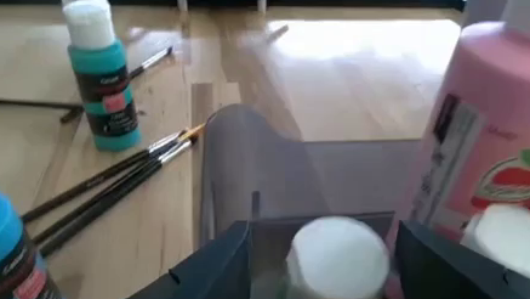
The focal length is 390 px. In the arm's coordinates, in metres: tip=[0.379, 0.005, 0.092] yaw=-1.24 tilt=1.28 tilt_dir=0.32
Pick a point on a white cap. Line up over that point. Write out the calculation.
White cap: pixel (330, 291)
Spot straight below the gripper: (328, 252)
Gap right in the image ≈ 0.000 m
Gap up in the image ≈ -0.014 m
Image right, in the arm's axes = (cos(yaw), sin(yaw)) = (cos(-1.24), sin(-1.24)) = (0.325, -0.946)
Image up, in the arm's axes = (-sin(yaw), cos(yaw)) = (0.946, 0.325)
Move = gap right × image right + gap up × image up = 0.000 × (0.325, -0.946) + (-0.014) × (0.946, 0.325) = (-0.013, -0.005) m
Target = tip + move = (0.379, 0.005) + (-0.013, -0.005) = (0.366, 0.000) m
Distance to move = √((-0.013)² + (-0.005)²) = 0.014 m
Lined up already (within 0.02 m)? 0.014 < 0.02, so yes
